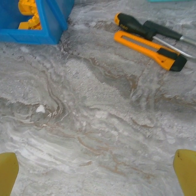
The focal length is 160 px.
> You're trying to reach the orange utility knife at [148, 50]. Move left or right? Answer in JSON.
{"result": "right"}
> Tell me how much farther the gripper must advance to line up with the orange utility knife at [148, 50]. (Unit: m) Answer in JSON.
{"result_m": 0.250}
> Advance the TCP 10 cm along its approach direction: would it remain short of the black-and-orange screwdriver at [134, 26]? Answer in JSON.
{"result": true}
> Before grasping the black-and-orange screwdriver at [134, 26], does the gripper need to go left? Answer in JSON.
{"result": false}
